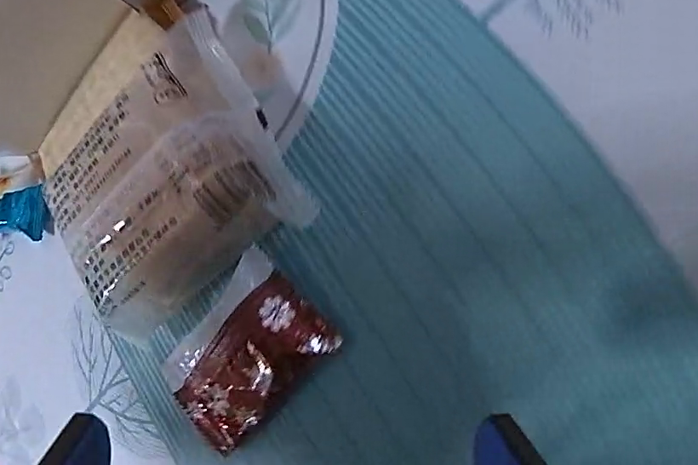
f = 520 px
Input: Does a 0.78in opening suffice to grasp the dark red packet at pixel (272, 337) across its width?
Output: no
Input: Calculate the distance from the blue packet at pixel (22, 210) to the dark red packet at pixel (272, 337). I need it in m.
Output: 0.194m
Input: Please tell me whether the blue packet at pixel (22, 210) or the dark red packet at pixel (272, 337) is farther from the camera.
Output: the blue packet
